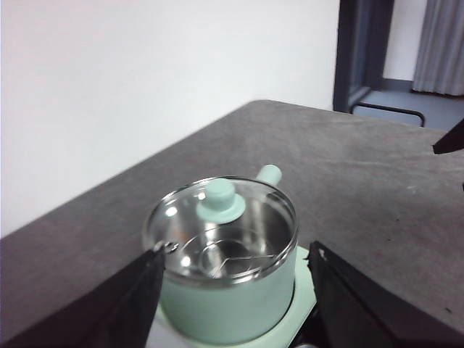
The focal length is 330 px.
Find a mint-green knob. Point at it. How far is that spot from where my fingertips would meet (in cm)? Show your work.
Where the fingertips would meet: pixel (240, 253), depth ≈ 12.3 cm
Mint-green knob: pixel (222, 206), depth ≈ 31.7 cm
Ahead = object depth − fingertip depth = 31.7 − 12.3 = 19.4 cm
Right of the fingertips ≈ -1.5 cm
Down from the fingertips ≈ 0.1 cm
Distance = √(ahead² + right² + down²) = √(19.4² + (-1.5)² + 0.1²) = 19.5 cm
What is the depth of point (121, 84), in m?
0.66
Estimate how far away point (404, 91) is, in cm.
314.4
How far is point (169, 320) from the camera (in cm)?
32.7
